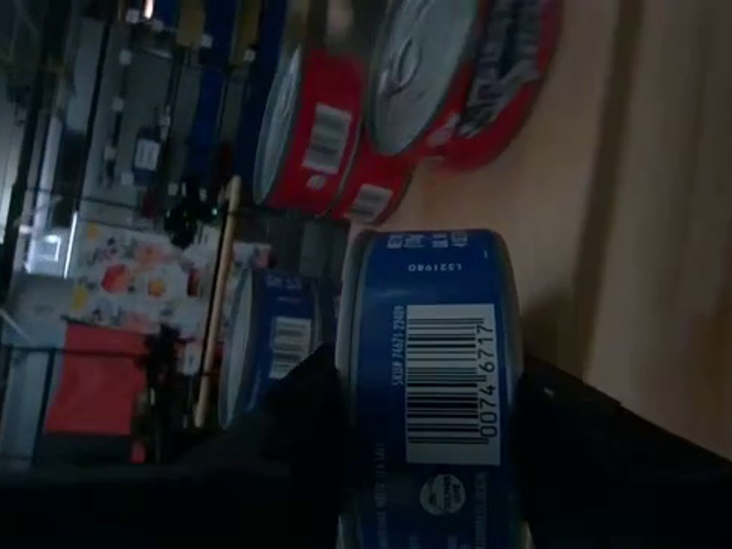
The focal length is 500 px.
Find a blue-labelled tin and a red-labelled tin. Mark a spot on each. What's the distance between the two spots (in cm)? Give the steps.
Blue-labelled tin: at (429, 348), depth ≈ 8.8 cm
Red-labelled tin: at (517, 48), depth ≈ 15.4 cm
Difference across the image ≈ 9.1 cm
Depth difference = 15.4 - 8.8 = 6.6 cm
Straight-line distance = sqrt(difference across the image^2 + depth difference^2) = sqrt(9.1^2 + 6.6^2) = 11.2 cm
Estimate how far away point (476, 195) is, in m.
0.190
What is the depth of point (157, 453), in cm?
228.1
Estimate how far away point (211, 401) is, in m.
2.241
